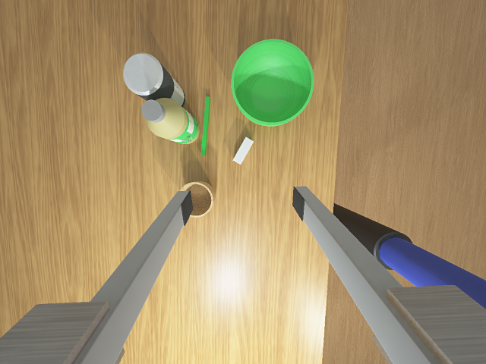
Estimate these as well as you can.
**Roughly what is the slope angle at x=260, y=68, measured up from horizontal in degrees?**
43

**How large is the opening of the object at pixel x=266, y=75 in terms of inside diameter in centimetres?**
15

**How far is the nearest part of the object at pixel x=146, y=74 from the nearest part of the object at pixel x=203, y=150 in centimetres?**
5

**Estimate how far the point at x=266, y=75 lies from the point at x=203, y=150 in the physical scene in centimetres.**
21

